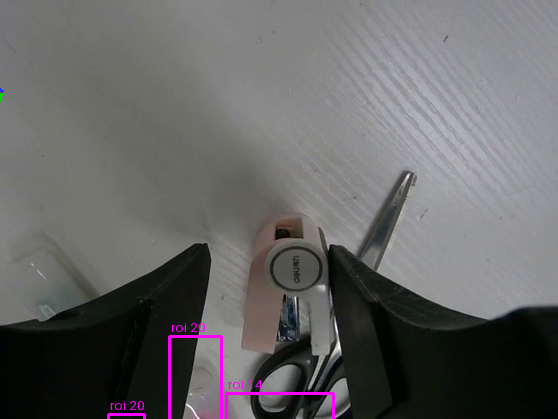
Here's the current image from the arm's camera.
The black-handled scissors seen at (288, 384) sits 19.1 centimeters from the camera.
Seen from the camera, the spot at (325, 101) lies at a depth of 13.7 centimeters.
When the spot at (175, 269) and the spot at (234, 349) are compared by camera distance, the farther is the spot at (234, 349).
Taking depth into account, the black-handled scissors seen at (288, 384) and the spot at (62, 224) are 14.2 centimeters apart.
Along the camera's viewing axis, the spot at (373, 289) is 9.3 centimeters out.
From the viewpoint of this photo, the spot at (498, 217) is 15.9 centimeters away.
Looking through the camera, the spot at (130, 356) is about 7.2 centimeters away.
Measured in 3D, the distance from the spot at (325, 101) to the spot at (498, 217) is 9.9 centimeters.
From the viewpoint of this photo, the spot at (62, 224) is 15.2 centimeters away.
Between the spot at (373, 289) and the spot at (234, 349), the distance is 11.4 centimeters.
